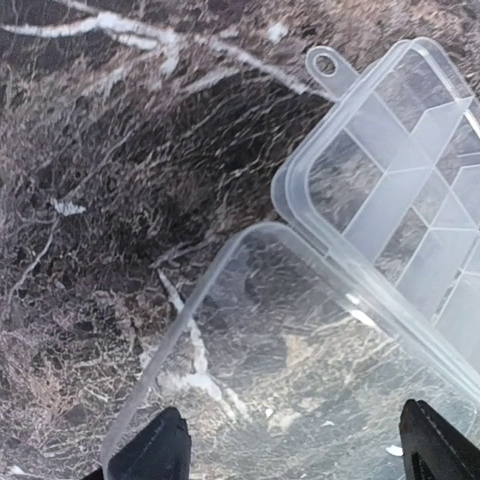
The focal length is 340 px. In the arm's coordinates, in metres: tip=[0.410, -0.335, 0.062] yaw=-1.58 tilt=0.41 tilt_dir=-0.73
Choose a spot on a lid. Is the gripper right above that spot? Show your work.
Lid: at (287, 375)
Spot straight below the gripper: (267, 364)
Gap right in the picture ≈ 0.008 m
Gap up in the picture ≈ -0.006 m
Picture right, in the arm's axes = (cos(yaw), sin(yaw)) = (cos(-1.58), sin(-1.58)) = (-0.009, -1.000)
Picture up, in the arm's axes = (-sin(yaw), cos(yaw)) = (1.000, -0.009)
Move = gap right × picture right + gap up × picture up = 0.008 × (-0.009, -1.000) + (-0.006) × (1.000, -0.009) = (-0.006, -0.008) m
New position = tip + move = (0.410, -0.335) + (-0.006, -0.008) = (0.404, -0.343) m
Distance to move = √((-0.006)² + (-0.008)²) = 0.010 m
Lined up (within 0.02 m)? 0.010 < 0.02, so yes
